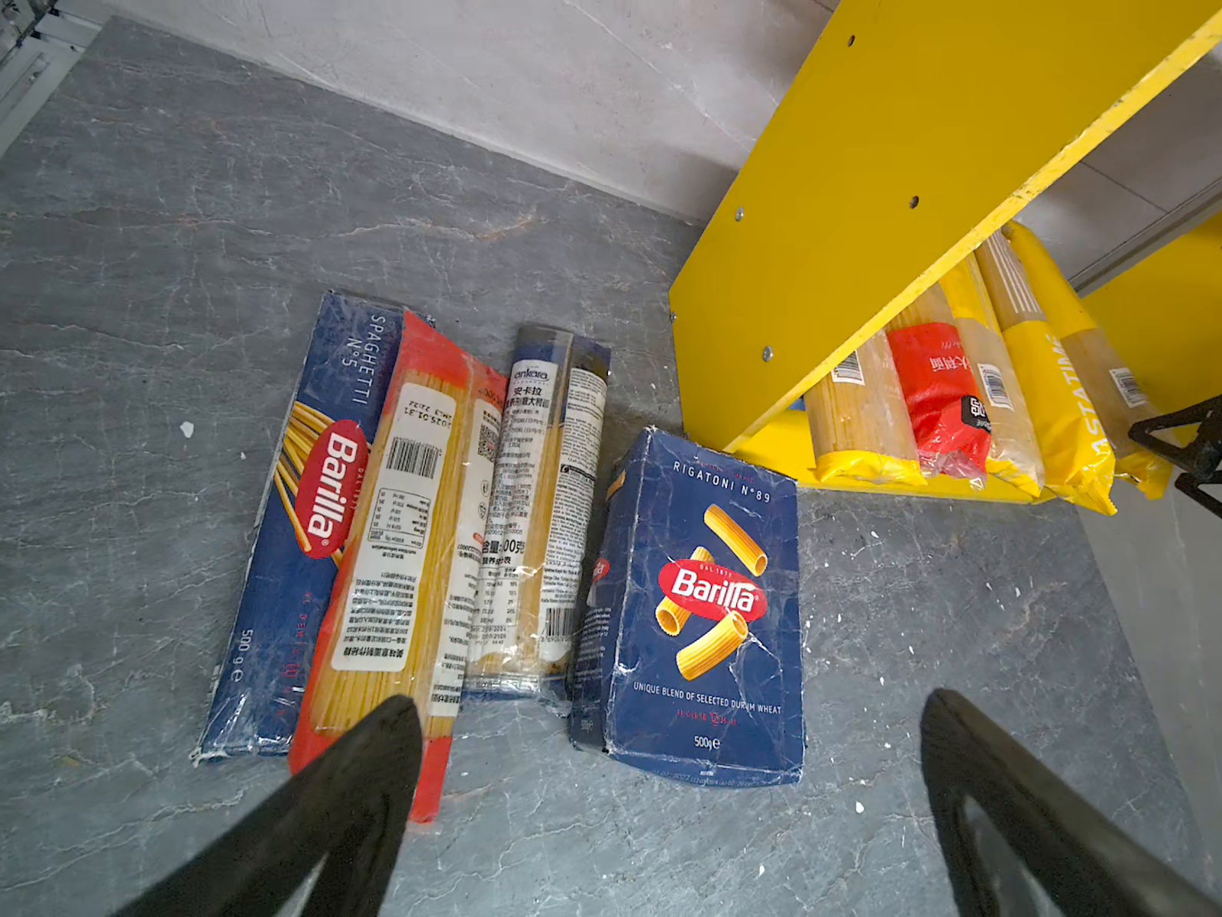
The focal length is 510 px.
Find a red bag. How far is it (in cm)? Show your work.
Position in the image: (941, 393)
Endpoints: (925, 324), (964, 478)
Size in pixels = sqrt((964 - 925)^2 + (478 - 324)^2) = 159 px
True size ≈ 10.9 cm
Depth = focal length * true size / size in pixels = 510 * 10.9 / 159 = 35.0 cm
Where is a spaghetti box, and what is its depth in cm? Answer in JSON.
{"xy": [686, 673], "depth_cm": 32.4}
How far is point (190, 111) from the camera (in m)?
0.407
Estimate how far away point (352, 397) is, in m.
0.334
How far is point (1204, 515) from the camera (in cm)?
63.7
